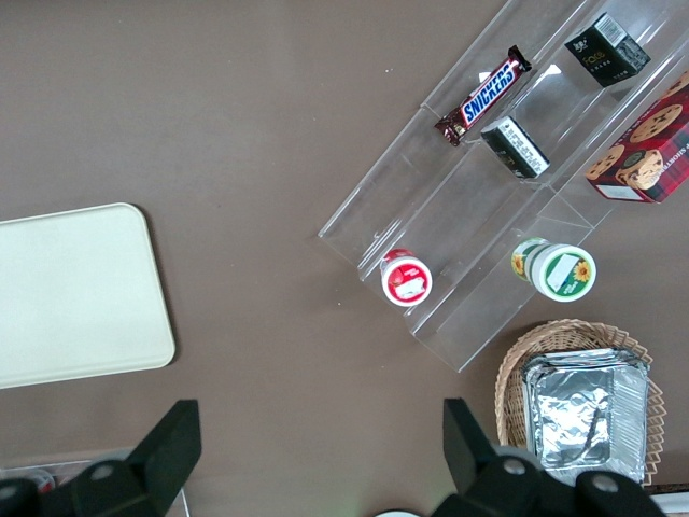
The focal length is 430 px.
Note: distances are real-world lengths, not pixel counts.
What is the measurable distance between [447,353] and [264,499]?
376mm

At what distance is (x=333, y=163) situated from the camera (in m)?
0.585

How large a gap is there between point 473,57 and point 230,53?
1.032ft

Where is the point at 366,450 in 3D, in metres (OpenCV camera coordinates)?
(0.024, 0.303, 0.663)

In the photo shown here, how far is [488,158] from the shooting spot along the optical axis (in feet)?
1.893

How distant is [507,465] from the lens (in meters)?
0.100

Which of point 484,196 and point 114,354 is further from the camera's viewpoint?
point 114,354

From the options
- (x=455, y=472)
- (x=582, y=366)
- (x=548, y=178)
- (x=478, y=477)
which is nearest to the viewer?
(x=478, y=477)

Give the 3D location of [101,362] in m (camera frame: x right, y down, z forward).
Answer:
(-0.375, 0.161, 0.647)

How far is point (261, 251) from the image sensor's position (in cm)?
61.0

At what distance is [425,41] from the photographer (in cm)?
55.5

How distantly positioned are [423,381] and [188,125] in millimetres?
496

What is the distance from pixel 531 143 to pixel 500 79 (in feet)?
0.319

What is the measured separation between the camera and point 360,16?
550mm

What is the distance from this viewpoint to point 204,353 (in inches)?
25.21

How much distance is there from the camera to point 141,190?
597 millimetres

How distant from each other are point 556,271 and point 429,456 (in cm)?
41.1

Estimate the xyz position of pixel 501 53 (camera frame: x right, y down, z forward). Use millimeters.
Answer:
(192, -259, 550)

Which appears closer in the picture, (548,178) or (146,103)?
(548,178)

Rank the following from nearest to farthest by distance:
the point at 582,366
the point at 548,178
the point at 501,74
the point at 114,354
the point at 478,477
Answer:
1. the point at 478,477
2. the point at 501,74
3. the point at 548,178
4. the point at 582,366
5. the point at 114,354

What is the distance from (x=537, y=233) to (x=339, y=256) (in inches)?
10.50

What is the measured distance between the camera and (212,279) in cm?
61.9
